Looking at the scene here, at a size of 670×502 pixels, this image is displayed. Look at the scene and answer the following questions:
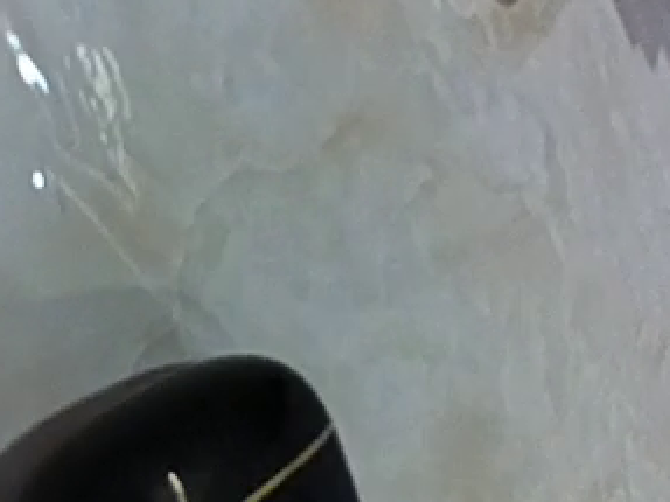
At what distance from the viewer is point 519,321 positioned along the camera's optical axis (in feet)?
0.65

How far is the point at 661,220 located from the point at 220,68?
220 millimetres

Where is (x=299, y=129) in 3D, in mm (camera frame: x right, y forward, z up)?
(-6, 146, 22)

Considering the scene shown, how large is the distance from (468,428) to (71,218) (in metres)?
0.10

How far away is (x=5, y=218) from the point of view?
0.10m

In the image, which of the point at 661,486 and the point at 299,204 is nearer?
the point at 299,204

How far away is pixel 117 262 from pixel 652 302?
21.9cm

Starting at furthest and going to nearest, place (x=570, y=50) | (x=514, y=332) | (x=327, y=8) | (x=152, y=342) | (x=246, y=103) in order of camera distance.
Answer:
(x=570, y=50) → (x=514, y=332) → (x=327, y=8) → (x=246, y=103) → (x=152, y=342)

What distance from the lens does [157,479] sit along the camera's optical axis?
82mm

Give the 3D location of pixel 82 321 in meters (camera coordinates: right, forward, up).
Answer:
(-0.035, 0.107, -0.010)

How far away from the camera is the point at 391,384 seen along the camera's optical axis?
156 millimetres

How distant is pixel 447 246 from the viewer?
177 mm

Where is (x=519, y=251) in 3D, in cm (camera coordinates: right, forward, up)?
(4.7, 20.2, 0.0)

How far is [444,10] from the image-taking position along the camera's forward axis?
19.2 centimetres

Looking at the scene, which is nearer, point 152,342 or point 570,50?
point 152,342

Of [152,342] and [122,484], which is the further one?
[152,342]

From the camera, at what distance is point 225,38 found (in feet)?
0.44

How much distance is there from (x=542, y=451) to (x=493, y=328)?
0.129ft

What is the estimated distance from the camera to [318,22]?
15.5 cm

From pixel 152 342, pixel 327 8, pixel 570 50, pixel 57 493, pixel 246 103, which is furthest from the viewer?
pixel 570 50

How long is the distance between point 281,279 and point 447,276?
51 millimetres

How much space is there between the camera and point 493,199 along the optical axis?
0.20 metres
